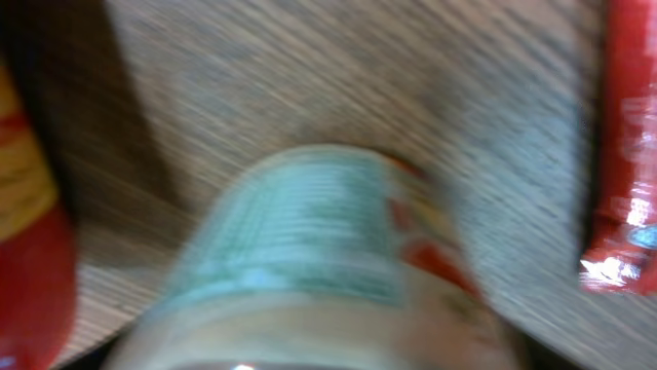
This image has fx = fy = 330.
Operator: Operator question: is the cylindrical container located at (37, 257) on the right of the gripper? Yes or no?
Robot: no
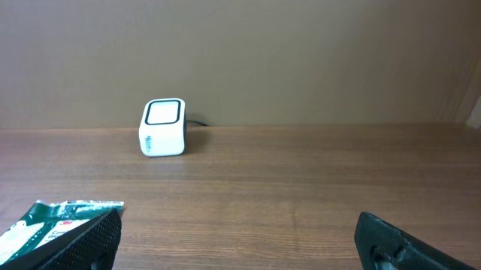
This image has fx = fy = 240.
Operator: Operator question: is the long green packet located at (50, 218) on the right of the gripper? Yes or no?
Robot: no
